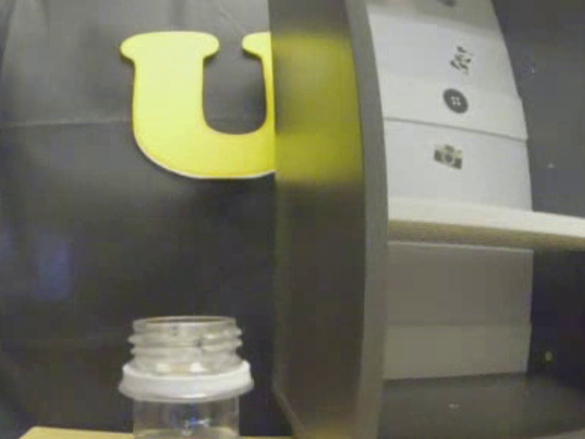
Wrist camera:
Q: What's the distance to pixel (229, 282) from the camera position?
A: Roughly 0.776 meters
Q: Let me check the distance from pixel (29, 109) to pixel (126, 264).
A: Roughly 0.367 meters
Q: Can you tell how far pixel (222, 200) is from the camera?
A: Roughly 0.790 meters
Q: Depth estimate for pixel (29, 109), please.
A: Roughly 0.751 meters
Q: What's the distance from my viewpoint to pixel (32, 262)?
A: Roughly 0.712 meters
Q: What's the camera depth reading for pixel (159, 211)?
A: Roughly 0.767 meters
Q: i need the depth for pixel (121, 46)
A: Roughly 0.812 meters
